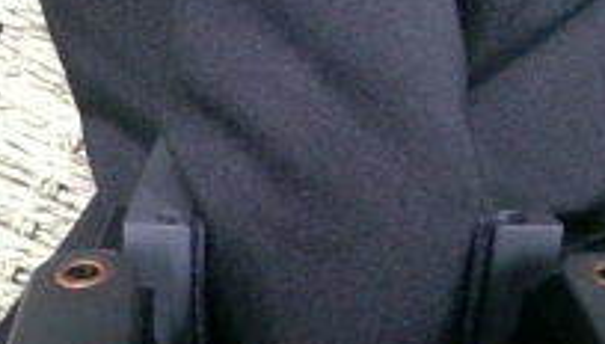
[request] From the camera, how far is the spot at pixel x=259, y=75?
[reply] 8.5 centimetres
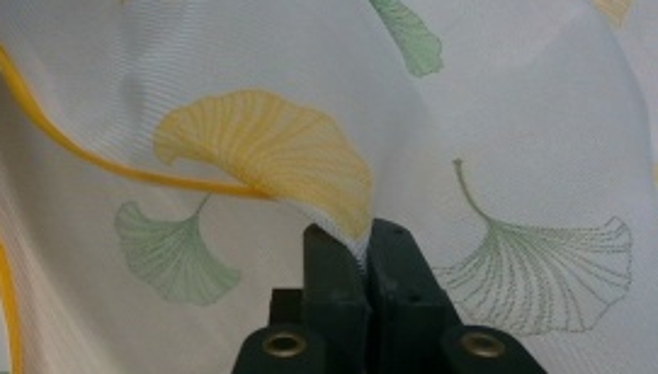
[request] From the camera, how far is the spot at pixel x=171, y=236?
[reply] 18.9 centimetres
